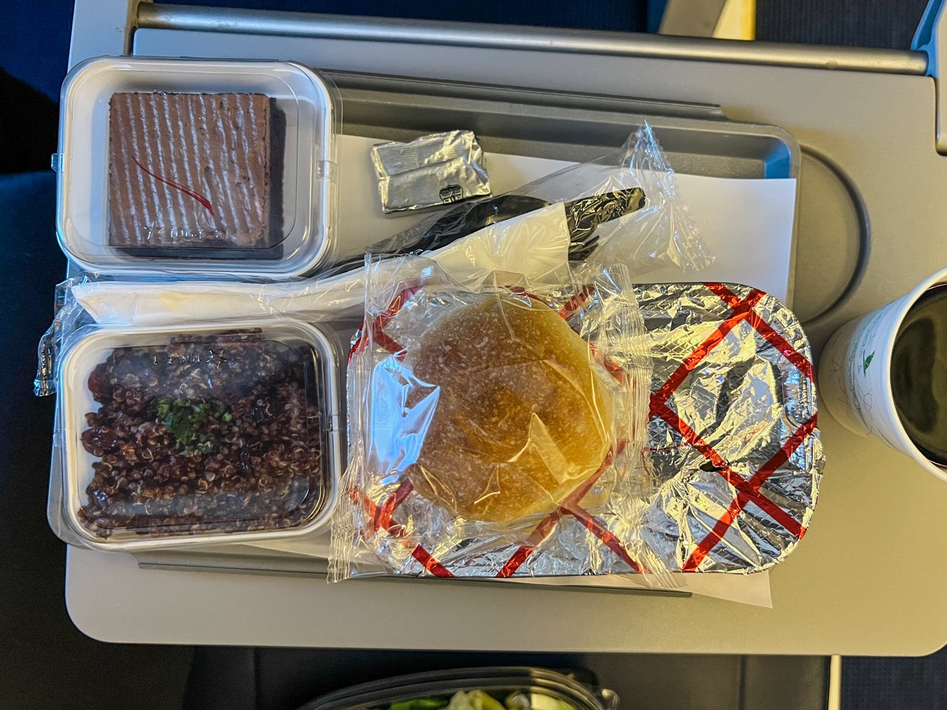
**Question:** How wide should I open the fingers to get around the bread roll at (507, 409) in millimeters?
**Answer:** 81 millimetres

**Question:** Check whether the plastic container of grain salad at (197, 433) measures more than 300 millimetres from side to side.
**Answer:** no

**Question:** The length of the aluminum foil wrapper at (693, 458) is what in millimeters?
**Answer:** 181 millimetres

**Question:** Which of the two, the plastic container of grain salad at (197, 433) or the bread roll at (507, 409), is further from the camera?
**Answer:** the plastic container of grain salad

**Question:** Planning a pinch grasp: is the chopped green herb garnish at (192, 422) narrower than the 50 millimetres finger gap?
**Answer:** yes

**Question:** What's the distance to the chopped green herb garnish at (192, 422) from the camera position in millimeters?
**Answer:** 332 millimetres

